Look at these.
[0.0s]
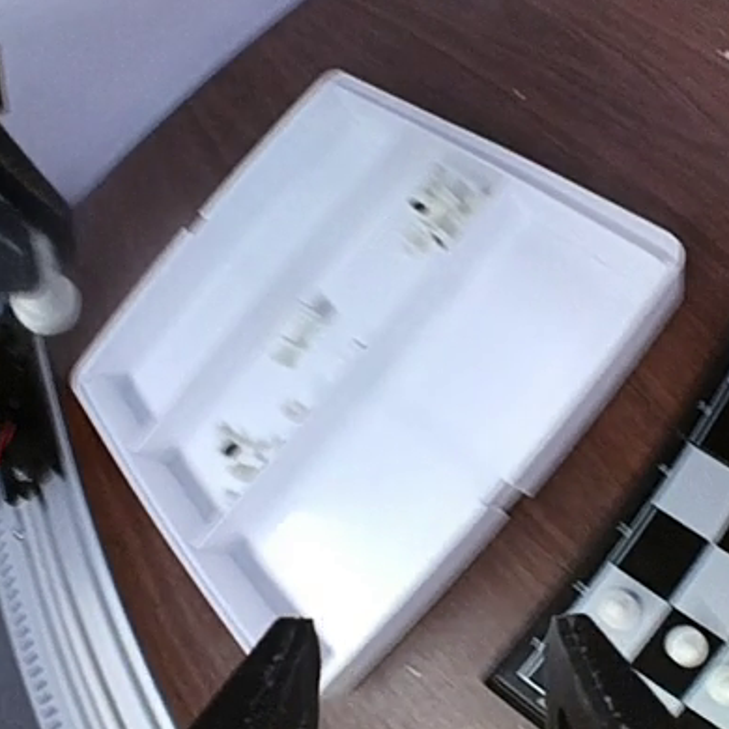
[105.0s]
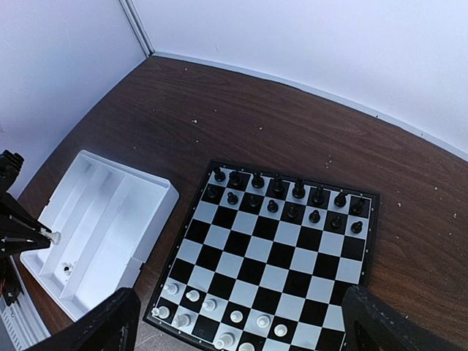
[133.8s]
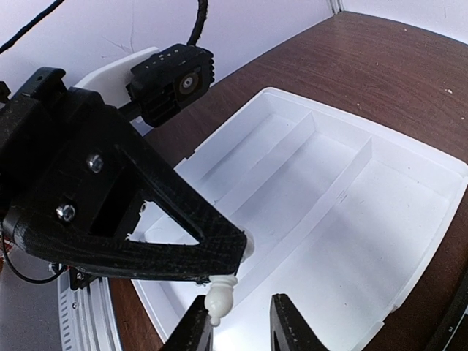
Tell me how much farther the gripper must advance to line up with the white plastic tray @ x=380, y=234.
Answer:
89 millimeters
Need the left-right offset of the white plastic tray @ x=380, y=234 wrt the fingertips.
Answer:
123 millimeters to the right
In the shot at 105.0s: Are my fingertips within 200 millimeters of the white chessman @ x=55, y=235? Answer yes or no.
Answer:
No
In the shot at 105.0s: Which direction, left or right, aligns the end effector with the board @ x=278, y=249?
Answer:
Right
